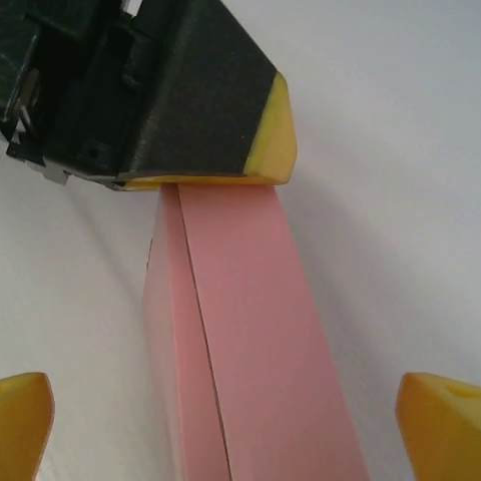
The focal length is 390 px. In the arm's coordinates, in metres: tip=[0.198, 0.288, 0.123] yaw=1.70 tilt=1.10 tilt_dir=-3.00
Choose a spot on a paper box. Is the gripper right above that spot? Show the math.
Paper box: at (244, 321)
Going straight down, the gripper lands at: (230, 395)
Offset right in the image ≈ 0.004 m
Offset up in the image ≈ 0.020 m
Image right, in the arm's axes = (cos(yaw), sin(yaw)) = (cos(1.70), sin(1.70)) = (-0.129, 0.992)
Image up, in the arm's axes = (-sin(yaw), cos(yaw)) = (-0.992, -0.129)
Move = offset right × image right + offset up × image up = 0.004 × (-0.129, 0.992) + 0.020 × (-0.992, -0.129) = (-0.020, 0.001) m
New position = tip + move = (0.198, 0.288) + (-0.020, 0.001) = (0.178, 0.289) m
Length of the move = √((-0.020)² + 0.001²) = 0.02002 m
Lined up (within 0.02 m)? 0.02002 ≥ 0.02, so no
